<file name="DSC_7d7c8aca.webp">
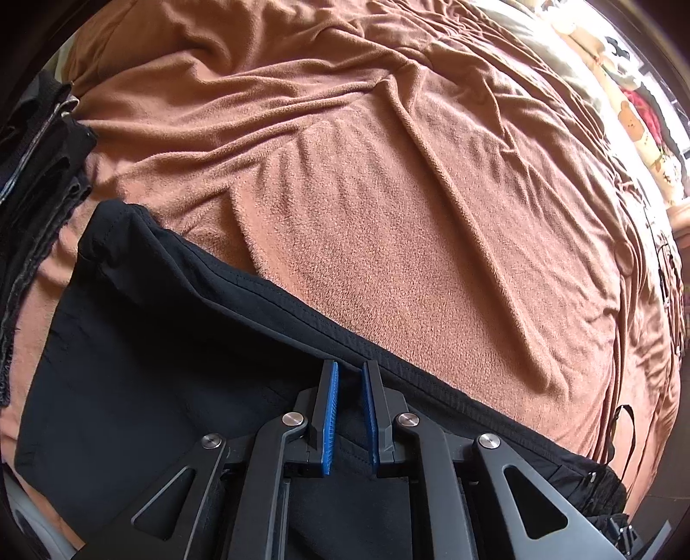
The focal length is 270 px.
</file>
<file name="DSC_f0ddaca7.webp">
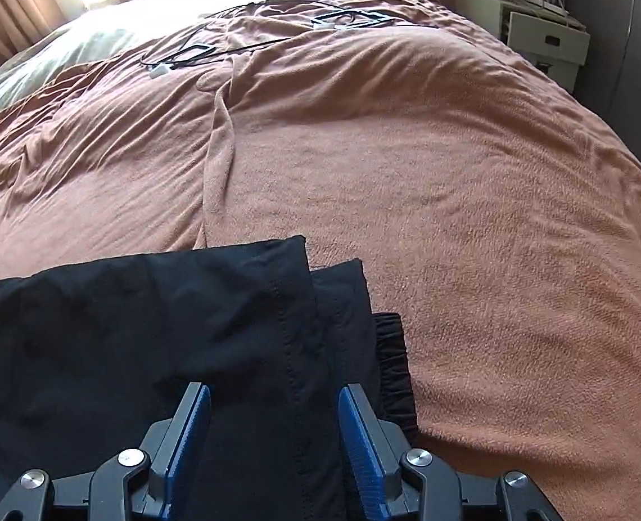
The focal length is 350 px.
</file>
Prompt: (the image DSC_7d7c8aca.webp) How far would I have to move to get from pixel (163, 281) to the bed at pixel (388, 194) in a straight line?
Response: 14.5 cm

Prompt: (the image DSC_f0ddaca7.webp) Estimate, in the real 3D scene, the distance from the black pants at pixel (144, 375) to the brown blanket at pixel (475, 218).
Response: 24.5 cm

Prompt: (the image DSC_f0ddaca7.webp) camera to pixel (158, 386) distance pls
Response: 17.2 cm

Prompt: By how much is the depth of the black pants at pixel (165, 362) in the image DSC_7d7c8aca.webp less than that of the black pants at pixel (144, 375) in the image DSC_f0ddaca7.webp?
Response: 6.9 cm

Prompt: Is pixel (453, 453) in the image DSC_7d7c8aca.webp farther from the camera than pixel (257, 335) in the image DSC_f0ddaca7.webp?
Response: no

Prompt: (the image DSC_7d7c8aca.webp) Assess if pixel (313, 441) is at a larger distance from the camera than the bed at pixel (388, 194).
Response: no

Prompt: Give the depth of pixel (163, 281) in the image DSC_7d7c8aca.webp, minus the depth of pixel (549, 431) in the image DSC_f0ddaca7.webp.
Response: -4.4 cm

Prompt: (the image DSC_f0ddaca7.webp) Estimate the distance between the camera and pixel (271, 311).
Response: 18.3 cm

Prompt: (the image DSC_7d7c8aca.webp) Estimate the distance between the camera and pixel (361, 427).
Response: 12.3 cm

